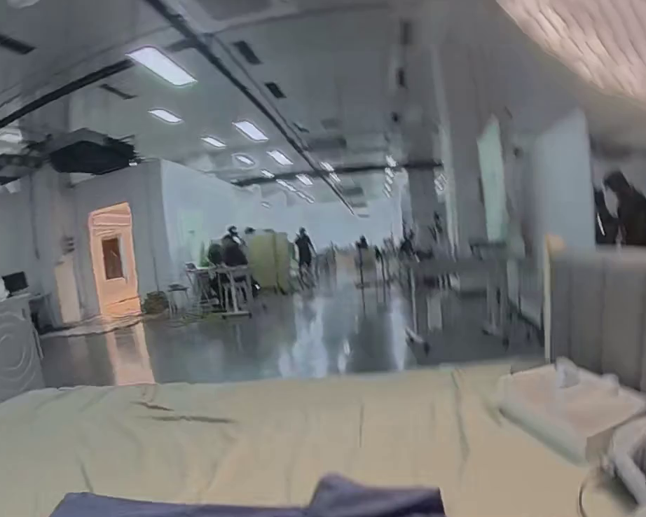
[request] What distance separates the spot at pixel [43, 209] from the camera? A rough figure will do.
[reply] 267 inches
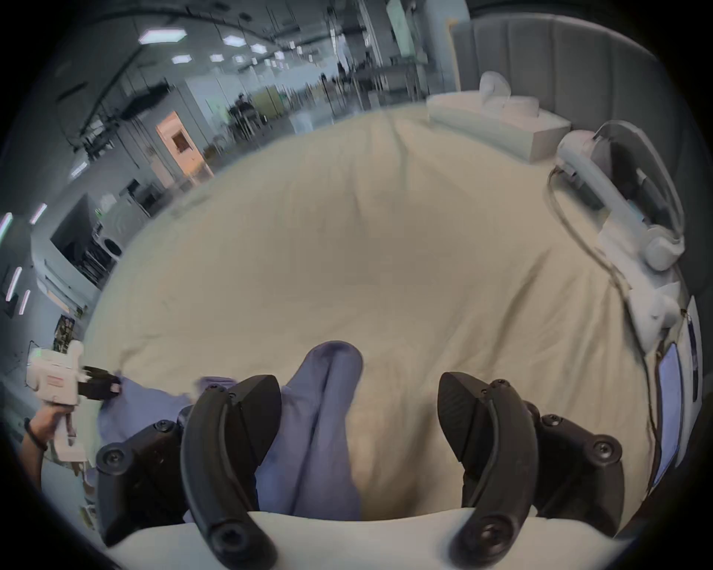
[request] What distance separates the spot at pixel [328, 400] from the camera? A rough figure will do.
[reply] 5 inches
